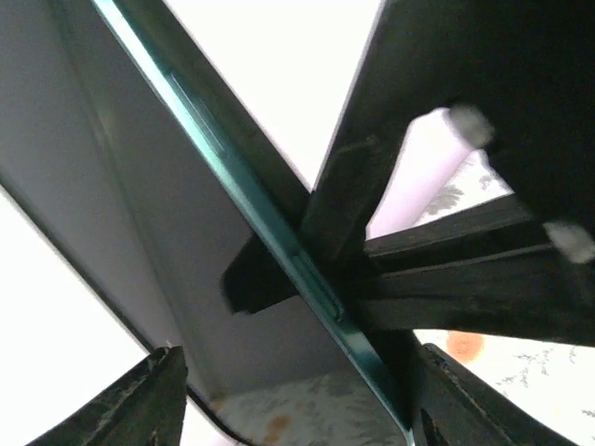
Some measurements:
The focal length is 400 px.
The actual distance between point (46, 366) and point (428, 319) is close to 39.9 centimetres.
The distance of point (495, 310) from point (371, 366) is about 3.2 centimetres.
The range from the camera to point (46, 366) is 36.2 centimetres.
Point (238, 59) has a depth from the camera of 38.8 centimetres.
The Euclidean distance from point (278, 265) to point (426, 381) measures 3.8 centimetres.
